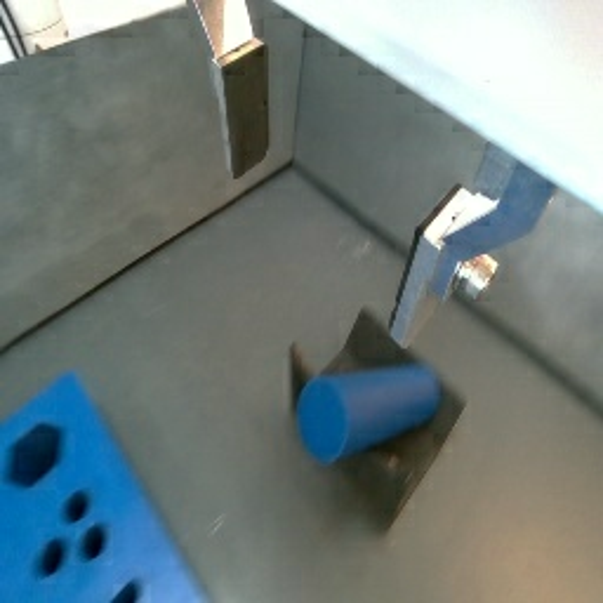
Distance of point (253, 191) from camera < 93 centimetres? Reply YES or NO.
YES
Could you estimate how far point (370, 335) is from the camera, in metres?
~0.379 metres
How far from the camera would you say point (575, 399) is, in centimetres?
~37.0 centimetres
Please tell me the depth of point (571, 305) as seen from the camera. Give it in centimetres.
~38.0 centimetres
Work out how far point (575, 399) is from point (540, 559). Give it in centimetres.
~14.2 centimetres
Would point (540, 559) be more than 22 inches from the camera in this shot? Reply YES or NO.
NO
